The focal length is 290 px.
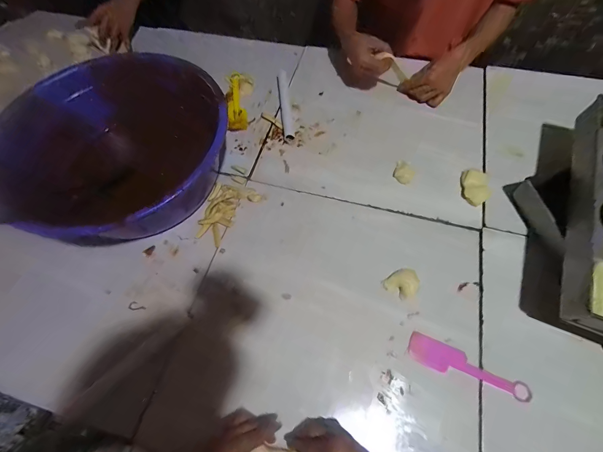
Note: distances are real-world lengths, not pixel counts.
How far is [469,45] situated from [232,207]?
635 millimetres

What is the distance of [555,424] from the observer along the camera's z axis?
508mm

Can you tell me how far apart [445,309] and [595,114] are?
466 millimetres

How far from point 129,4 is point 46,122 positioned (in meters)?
0.489

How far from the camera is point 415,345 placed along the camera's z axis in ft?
1.584

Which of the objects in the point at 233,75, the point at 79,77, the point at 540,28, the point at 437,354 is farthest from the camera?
the point at 540,28

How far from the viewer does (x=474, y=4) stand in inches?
27.90

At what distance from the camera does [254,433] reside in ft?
1.273

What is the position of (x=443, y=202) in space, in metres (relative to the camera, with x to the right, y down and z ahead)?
(0.302, -0.051, 0.608)

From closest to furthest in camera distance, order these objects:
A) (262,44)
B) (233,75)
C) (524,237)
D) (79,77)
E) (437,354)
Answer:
(437,354) < (524,237) < (79,77) < (233,75) < (262,44)

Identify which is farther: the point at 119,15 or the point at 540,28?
the point at 540,28

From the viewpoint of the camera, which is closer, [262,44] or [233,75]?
[233,75]

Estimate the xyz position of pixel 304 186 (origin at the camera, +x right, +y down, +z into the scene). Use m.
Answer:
(0.007, -0.086, 0.626)

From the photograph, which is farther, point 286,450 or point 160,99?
point 160,99

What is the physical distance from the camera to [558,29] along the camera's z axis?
973mm

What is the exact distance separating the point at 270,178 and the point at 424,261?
1.187 ft

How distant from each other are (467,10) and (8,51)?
1340 mm

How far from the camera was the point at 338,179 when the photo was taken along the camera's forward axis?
0.636 metres

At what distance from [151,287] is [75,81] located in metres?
0.473

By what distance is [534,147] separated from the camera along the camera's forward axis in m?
0.680

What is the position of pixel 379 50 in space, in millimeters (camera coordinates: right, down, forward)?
(177, -400, 652)

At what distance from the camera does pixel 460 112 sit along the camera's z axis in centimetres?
70.0

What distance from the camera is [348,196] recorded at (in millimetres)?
622
